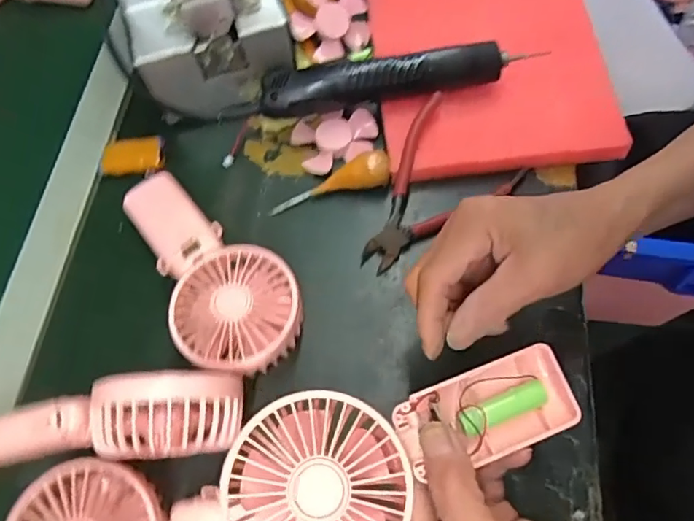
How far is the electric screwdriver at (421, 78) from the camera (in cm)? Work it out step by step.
Edges: (260, 97), (550, 53)
Actual size across the view: about 24.9 cm
Size in the image = sqrt((550 - 260)^2 + (97 - 53)^2) = 293 px
Focal length: about 540 px
Depth = focal length * actual size / size in the image = 540 * 24.9 / 293 = 45.9 cm
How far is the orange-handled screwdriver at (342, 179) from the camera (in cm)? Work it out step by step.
Edges: (269, 212), (389, 180)
Actual size across the view: about 10.3 cm
Size in the image = sqrt((389 - 269)^2 + (212 - 180)^2) = 124 px
Depth = focal length * actual size / size in the image = 540 * 10.3 / 124 = 44.9 cm
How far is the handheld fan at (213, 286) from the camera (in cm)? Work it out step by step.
Edges: (168, 172), (244, 375)
Actual size across the view: about 16.1 cm
Size in the image = sqrt((244 - 168)^2 + (375 - 172)^2) = 217 px
Depth = focal length * actual size / size in the image = 540 * 16.1 / 217 = 40.1 cm
